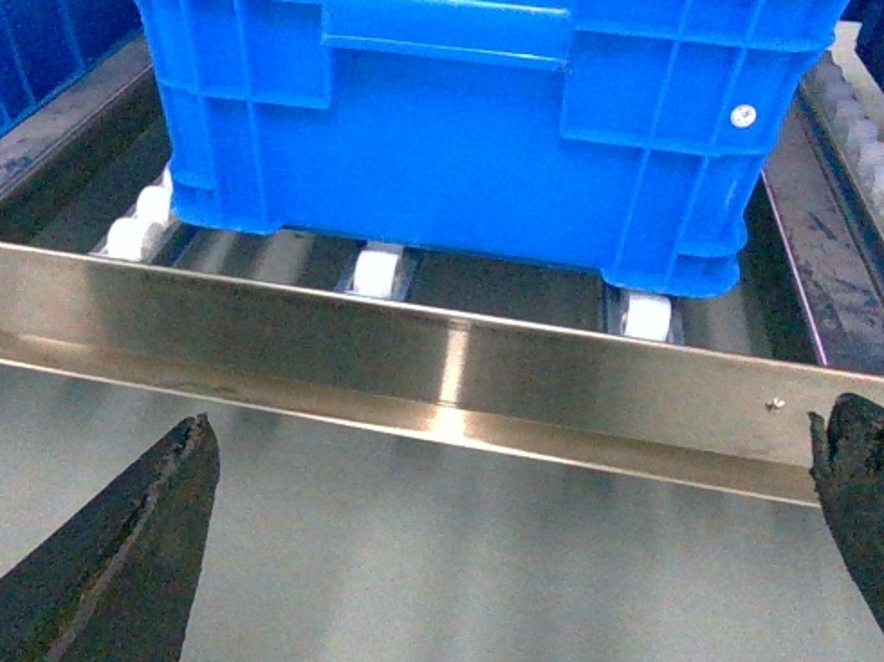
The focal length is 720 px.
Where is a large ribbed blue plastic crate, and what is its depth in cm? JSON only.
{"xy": [486, 80], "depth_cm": 31.5}
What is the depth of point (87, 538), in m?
0.07
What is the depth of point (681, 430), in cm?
37.9
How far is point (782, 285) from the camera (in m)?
0.40
